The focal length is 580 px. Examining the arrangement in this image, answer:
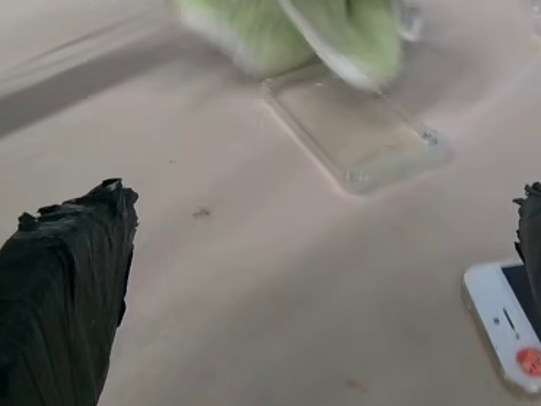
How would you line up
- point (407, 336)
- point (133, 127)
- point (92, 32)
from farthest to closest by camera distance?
point (92, 32) > point (133, 127) > point (407, 336)

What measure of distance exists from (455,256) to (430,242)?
0.013 m

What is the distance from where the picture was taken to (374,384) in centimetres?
19.6

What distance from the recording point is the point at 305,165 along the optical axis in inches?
11.77

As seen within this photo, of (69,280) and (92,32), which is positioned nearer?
(69,280)

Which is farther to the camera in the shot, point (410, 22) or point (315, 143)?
point (410, 22)

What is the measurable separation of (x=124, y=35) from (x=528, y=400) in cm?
40.2

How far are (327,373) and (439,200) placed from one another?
102 millimetres

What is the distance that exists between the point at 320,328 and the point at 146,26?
13.65 inches

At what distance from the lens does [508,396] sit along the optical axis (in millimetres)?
186

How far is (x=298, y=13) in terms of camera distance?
0.308 metres

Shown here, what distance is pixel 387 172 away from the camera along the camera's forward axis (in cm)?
28.1

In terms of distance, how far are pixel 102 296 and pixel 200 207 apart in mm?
197

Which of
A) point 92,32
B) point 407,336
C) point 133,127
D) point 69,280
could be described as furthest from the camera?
point 92,32

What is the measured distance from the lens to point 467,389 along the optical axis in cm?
19.0

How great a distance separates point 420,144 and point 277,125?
83 millimetres

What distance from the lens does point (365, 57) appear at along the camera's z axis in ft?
1.059

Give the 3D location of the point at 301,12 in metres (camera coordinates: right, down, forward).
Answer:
(0.017, -0.105, 0.309)

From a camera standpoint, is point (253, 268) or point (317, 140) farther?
point (317, 140)

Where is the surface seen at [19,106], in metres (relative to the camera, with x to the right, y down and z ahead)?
(-0.173, -0.067, 0.391)

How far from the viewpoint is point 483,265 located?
0.738 feet

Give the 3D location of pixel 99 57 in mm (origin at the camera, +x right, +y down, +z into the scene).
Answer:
(-132, -113, 438)

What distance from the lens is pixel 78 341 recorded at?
0.075 meters
